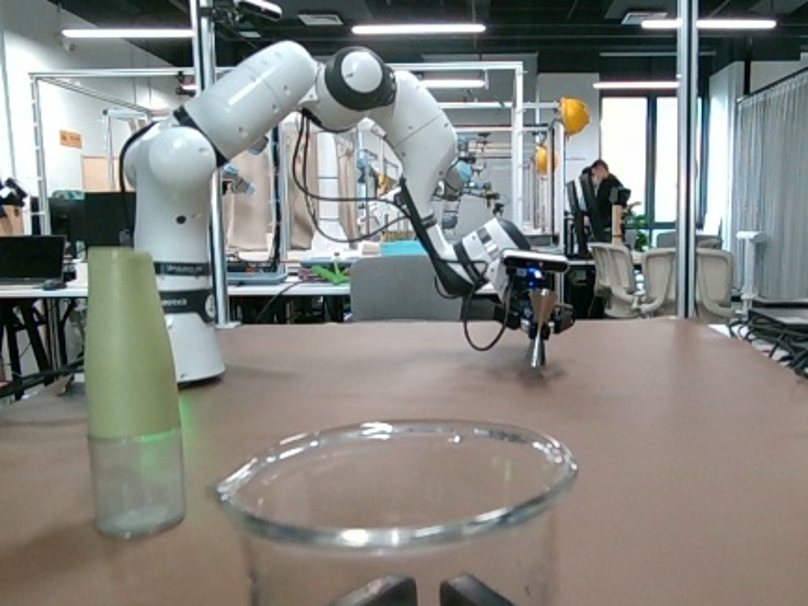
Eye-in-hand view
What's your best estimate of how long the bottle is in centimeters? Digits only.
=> 23.6
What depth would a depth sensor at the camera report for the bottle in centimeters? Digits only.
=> 57.8
